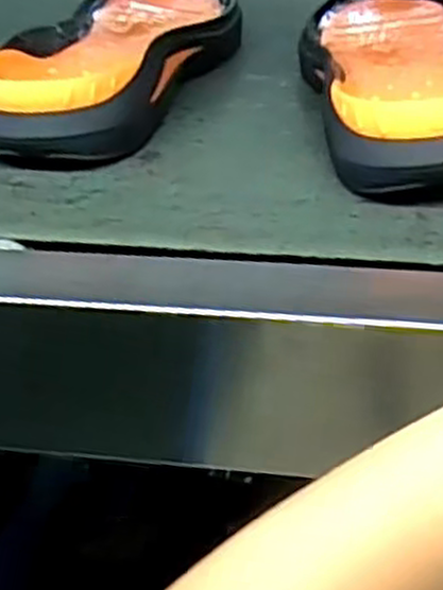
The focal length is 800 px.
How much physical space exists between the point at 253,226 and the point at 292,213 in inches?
0.85

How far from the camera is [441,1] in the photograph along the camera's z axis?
596 mm

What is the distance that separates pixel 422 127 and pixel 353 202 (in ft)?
0.168

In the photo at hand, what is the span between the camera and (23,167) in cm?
46.9

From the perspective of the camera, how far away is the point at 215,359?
796mm

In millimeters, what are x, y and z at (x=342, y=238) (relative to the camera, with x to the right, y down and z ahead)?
(58, -25, 386)

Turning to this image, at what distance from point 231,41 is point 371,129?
0.247 meters

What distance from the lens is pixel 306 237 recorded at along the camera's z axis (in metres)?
0.388

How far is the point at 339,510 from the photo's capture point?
0.233 metres

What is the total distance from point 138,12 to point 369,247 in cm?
32.8

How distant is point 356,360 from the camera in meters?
0.778

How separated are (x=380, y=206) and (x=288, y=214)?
4.6cm

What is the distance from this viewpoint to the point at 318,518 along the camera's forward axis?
0.232 metres

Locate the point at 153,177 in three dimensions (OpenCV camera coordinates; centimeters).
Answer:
(-3.5, -6.0, 45.3)

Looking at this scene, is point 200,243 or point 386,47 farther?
point 386,47

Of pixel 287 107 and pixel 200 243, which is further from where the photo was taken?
pixel 287 107

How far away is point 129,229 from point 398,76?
0.628ft

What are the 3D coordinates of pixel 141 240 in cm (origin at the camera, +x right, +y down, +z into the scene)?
(-3.7, -2.4, 39.9)

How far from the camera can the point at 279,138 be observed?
19.28 inches

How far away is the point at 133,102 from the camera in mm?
470
